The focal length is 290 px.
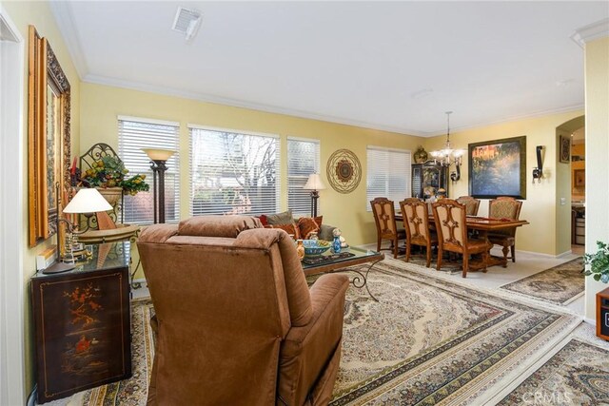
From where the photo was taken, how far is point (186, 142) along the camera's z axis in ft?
13.4

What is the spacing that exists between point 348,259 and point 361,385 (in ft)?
4.22

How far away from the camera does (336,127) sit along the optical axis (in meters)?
5.62

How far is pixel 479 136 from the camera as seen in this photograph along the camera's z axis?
5961 millimetres

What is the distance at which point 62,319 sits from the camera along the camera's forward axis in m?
1.66

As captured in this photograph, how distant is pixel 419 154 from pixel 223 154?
15.3ft

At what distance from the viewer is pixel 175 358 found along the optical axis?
4.60 feet

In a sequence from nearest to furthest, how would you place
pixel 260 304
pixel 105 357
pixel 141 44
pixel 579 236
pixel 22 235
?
pixel 260 304
pixel 22 235
pixel 105 357
pixel 141 44
pixel 579 236

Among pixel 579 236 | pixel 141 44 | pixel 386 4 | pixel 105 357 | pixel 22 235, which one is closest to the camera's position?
pixel 22 235

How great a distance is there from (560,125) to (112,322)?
671cm

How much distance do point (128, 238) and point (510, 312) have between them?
390 cm

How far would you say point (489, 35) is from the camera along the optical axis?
2621 millimetres

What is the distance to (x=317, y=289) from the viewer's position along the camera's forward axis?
5.48 feet

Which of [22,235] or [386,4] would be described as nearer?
[22,235]

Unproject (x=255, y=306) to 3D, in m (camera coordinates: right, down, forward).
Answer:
(-0.20, 0.43, 1.19)

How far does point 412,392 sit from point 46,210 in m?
2.46

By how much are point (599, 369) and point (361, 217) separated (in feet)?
13.8

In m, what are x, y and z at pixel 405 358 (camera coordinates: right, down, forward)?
(0.73, 1.12, 2.07)

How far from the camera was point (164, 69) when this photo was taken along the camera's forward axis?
332cm

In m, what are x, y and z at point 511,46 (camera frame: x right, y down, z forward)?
(2.01, -1.53, 2.80)

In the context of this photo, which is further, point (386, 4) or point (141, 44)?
point (141, 44)

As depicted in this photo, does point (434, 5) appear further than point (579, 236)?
No

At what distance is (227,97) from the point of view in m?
4.28
